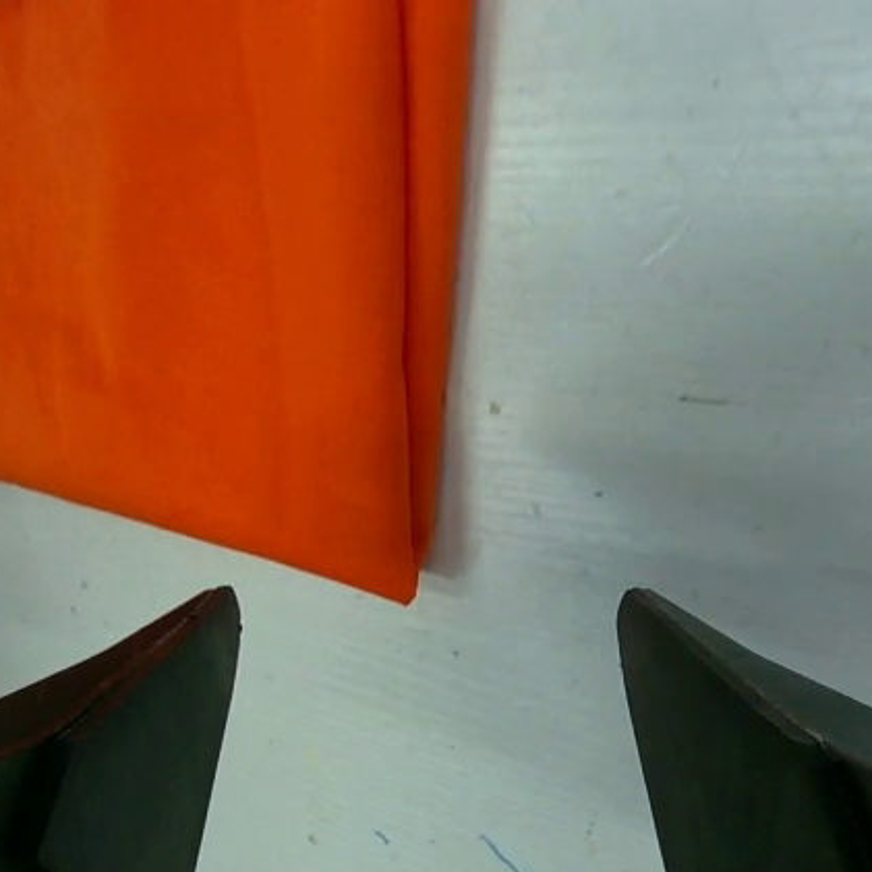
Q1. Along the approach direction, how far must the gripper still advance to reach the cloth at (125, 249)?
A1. about 11.3 centimetres

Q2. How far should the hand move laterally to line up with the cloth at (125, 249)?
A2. 8.3 centimetres left

